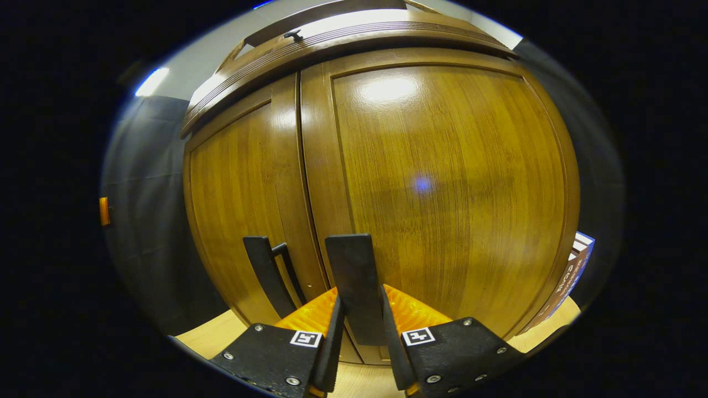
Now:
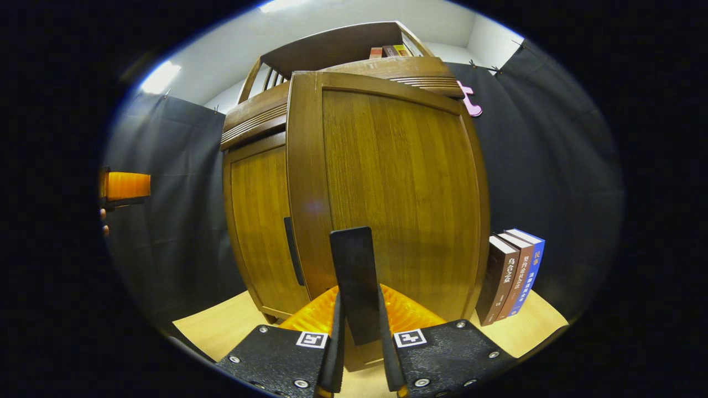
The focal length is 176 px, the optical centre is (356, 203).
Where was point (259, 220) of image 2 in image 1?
[222, 229]
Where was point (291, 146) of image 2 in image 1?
moved
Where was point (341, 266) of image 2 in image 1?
moved
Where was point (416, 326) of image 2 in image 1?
on the gripper
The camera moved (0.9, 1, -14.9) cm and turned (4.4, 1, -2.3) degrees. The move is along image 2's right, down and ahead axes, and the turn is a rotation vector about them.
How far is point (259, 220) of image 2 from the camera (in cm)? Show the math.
Same point in image 1: (222, 229)
Lens distortion: too large to triangulate
Depth by eye ≈ 35.0 cm
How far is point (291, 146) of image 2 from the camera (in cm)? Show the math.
Same point in image 1: it moved, so can't triangulate
Depth by eye ≈ 16.1 cm
